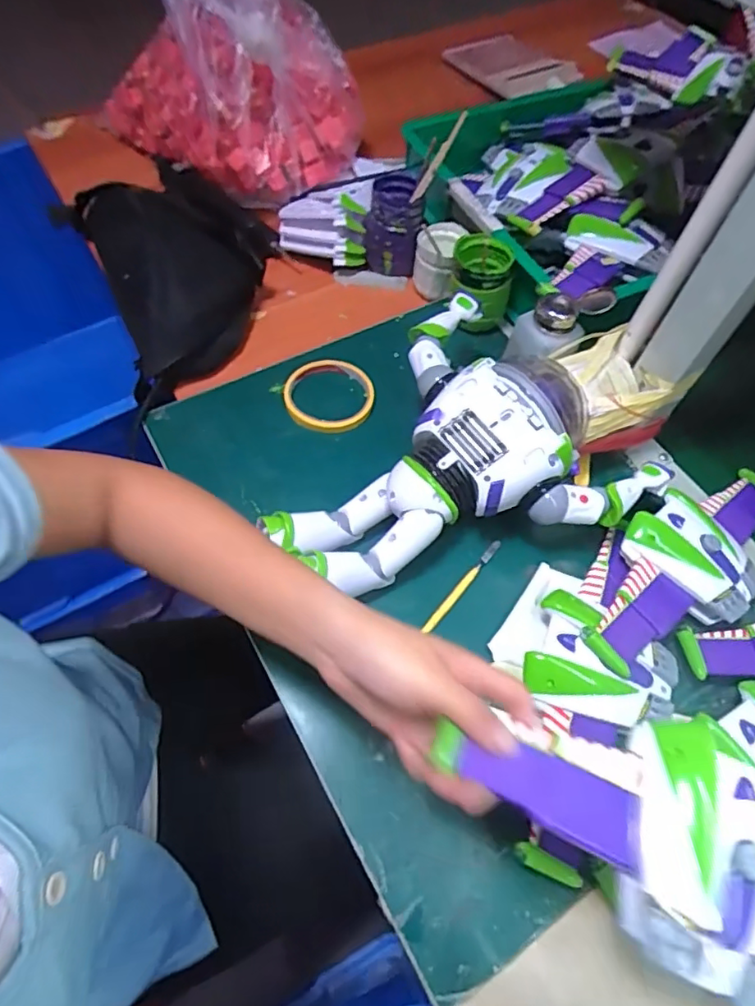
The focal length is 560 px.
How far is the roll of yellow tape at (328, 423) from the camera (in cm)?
56.7
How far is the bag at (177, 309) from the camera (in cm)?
64.4
